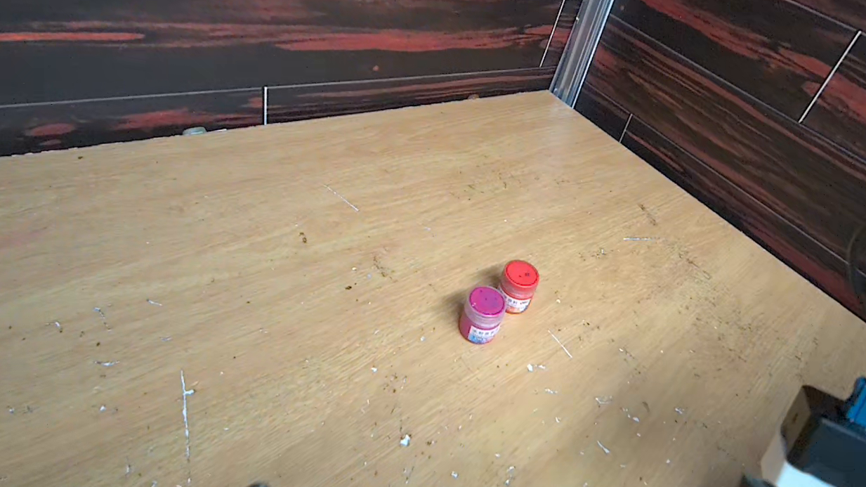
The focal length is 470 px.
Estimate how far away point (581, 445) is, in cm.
35.1
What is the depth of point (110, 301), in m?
0.33
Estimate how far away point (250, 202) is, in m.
0.43
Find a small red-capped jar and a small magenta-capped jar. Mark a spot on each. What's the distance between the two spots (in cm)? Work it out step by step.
Small red-capped jar: pixel (517, 276), depth ≈ 41.3 cm
Small magenta-capped jar: pixel (485, 306), depth ≈ 37.5 cm
Difference across the image ≈ 3.3 cm
Depth difference = 41.3 − 37.5 = 3.8 cm
Total distance = √(difference across the image² + depth difference²) = √(3.3² + 3.8²) = 5.0 cm
